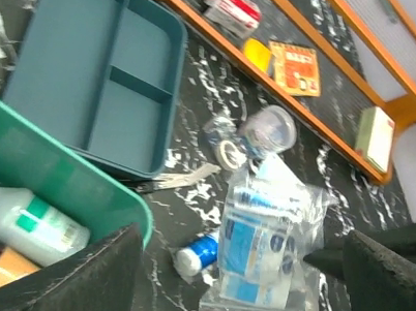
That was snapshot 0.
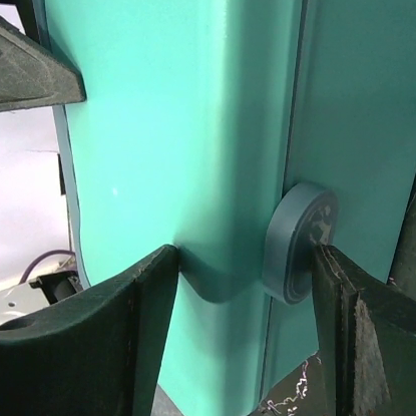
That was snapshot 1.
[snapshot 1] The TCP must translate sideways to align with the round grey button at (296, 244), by 1.8 cm to the right.
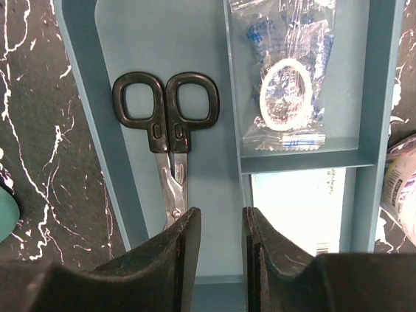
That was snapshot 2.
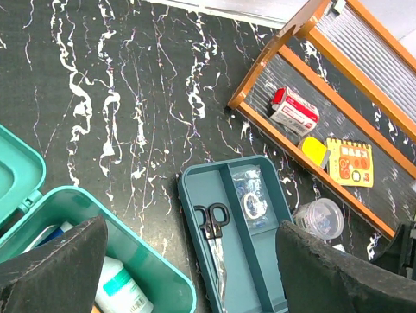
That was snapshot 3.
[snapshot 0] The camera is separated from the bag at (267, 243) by 27.5 cm.
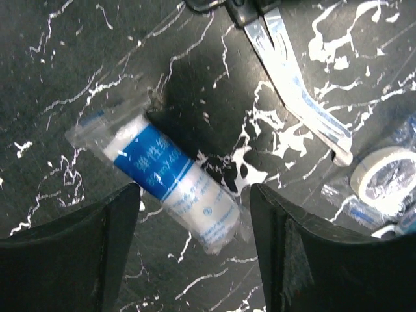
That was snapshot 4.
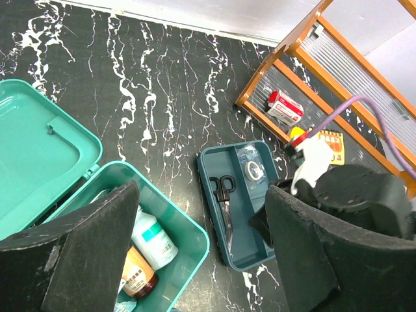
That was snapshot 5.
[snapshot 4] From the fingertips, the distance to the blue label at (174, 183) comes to 1.8 cm.
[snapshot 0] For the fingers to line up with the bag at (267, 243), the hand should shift 1.7 cm to the right.
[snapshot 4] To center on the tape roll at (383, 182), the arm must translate right.
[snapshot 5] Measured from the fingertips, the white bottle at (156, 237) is 23.2 cm away.
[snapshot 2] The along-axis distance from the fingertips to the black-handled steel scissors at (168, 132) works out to 5.3 cm.
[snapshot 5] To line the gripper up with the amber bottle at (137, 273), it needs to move 8.4 cm to the left.
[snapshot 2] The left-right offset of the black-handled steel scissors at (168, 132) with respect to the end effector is 3.2 cm to the left.
